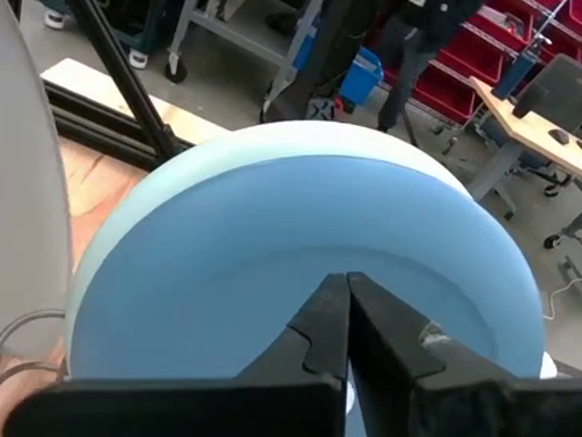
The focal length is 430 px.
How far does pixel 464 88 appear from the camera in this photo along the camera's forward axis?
11.272 feet

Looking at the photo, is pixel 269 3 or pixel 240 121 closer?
pixel 240 121

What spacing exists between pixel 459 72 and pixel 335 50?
321.9 cm

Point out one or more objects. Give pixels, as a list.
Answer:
- blue plates (299, 227)

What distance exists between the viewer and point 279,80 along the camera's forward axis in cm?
255.7

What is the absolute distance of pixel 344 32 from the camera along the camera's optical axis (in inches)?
17.65

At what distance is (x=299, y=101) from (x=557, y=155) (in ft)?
6.025

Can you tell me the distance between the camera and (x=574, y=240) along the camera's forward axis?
10.876ft

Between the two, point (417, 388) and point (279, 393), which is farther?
point (417, 388)

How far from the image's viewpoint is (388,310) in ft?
0.269

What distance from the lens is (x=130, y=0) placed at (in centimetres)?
244.3

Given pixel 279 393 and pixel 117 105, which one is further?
pixel 117 105

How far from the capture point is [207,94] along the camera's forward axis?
2.505 m

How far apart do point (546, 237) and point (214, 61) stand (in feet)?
8.937

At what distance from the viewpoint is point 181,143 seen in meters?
0.592

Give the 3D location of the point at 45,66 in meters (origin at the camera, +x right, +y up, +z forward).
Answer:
(-1.144, 0.708, 2.002)

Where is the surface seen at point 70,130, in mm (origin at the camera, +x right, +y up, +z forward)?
(-271, 109, 531)

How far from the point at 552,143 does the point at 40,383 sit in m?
2.285
